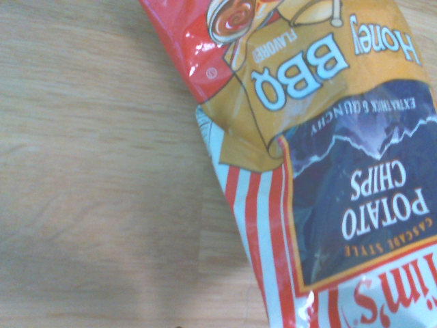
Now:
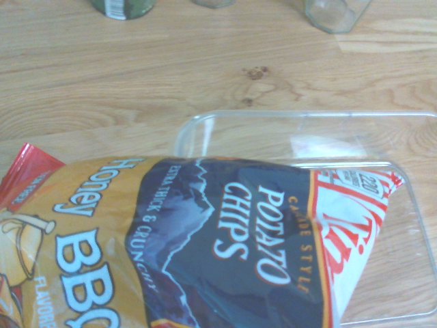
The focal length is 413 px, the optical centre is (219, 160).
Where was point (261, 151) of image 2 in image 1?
out of view
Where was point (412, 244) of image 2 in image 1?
out of view
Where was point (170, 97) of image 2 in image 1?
out of view
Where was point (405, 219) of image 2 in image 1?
out of view
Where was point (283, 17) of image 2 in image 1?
out of view
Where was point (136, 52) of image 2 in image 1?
out of view
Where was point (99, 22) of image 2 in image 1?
out of view
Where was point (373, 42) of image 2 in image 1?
out of view
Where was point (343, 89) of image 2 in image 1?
out of view
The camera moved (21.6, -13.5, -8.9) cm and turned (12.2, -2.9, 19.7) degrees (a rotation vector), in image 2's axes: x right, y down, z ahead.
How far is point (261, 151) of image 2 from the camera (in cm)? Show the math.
Match in image 1: out of view, so can't triangulate
Depth by eye ~ 41.1 cm
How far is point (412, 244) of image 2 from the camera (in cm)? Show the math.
Match in image 1: out of view, so can't triangulate
Depth by eye ~ 39.8 cm
